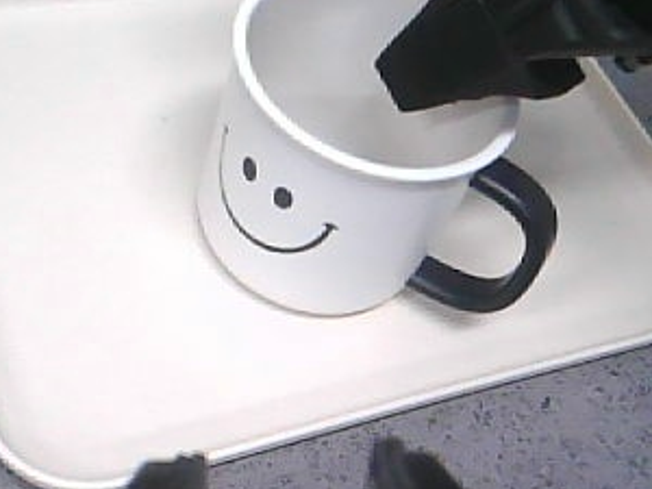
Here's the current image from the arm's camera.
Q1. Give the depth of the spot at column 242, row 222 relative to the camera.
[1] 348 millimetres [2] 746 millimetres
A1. 1

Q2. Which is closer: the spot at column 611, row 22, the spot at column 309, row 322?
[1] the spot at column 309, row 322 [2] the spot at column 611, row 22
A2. 2

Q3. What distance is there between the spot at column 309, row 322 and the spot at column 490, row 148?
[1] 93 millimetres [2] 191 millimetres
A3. 1

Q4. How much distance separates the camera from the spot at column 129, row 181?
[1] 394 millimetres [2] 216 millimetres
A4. 1

